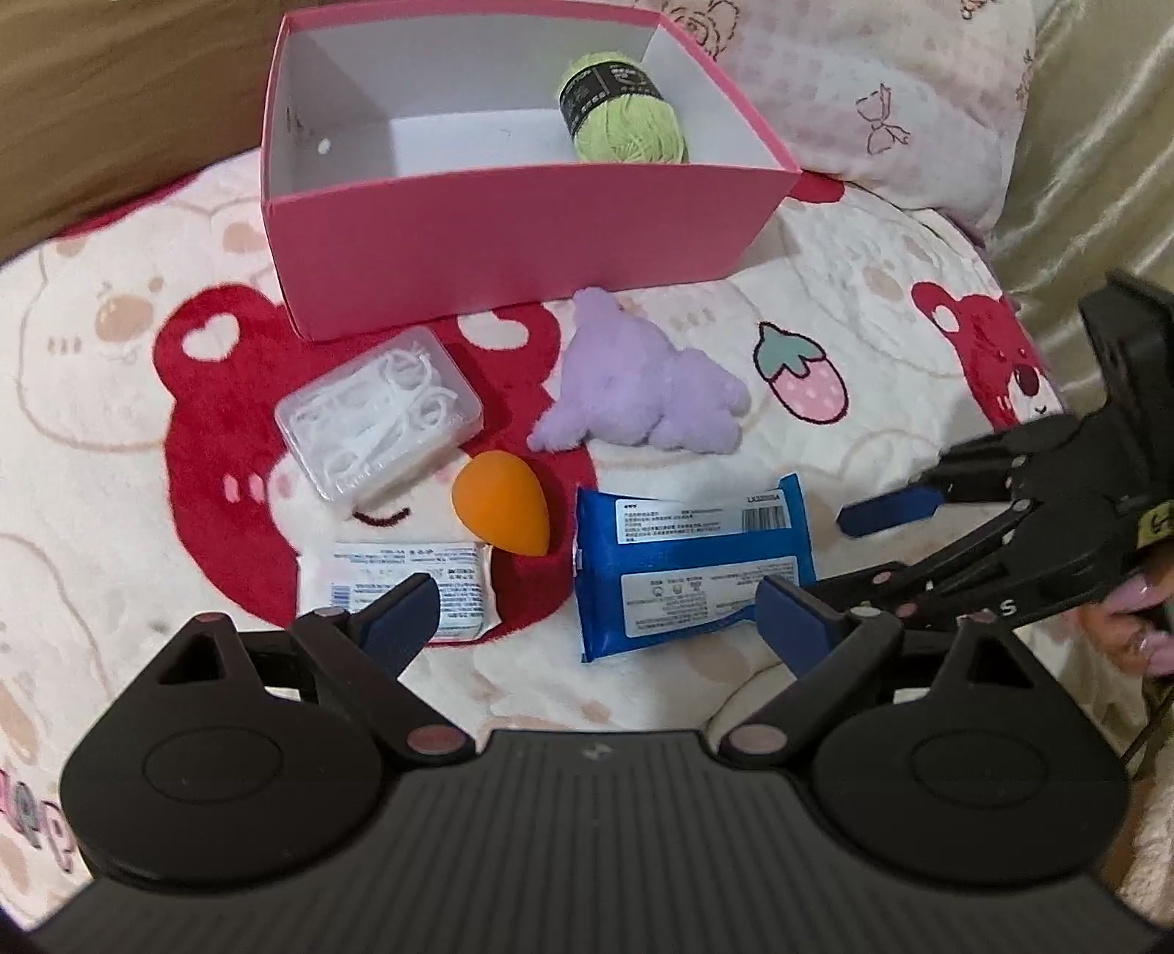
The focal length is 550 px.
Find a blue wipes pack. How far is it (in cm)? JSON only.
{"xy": [662, 571], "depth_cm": 24.7}
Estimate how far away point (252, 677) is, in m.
0.067
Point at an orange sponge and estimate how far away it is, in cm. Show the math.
Pixel: (499, 501)
Edge pixels: (500, 450), (500, 548)
Apparent size = 548 - 450 = 98 px
Actual size ≈ 4.3 cm
Distance = focal length * actual size / apparent size = 550 * 4.3 / 98 = 24.1 cm
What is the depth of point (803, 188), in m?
0.428
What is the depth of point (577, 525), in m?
0.263
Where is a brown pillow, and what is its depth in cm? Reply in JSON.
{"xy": [185, 111], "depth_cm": 23.0}
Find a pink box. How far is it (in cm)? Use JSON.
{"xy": [425, 183], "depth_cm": 18.7}
